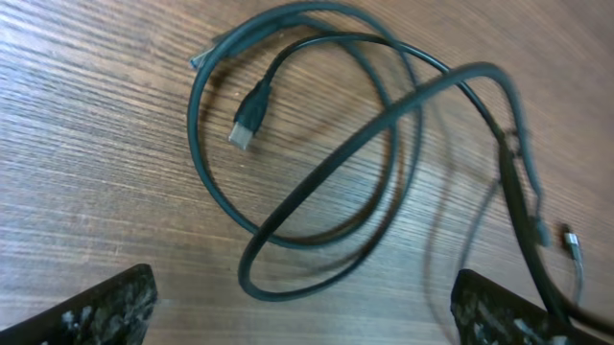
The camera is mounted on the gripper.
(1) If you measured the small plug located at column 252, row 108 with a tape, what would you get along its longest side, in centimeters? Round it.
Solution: 3 cm
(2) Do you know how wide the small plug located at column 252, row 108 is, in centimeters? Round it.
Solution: 1 cm
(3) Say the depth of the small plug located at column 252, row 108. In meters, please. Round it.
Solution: 0.13 m
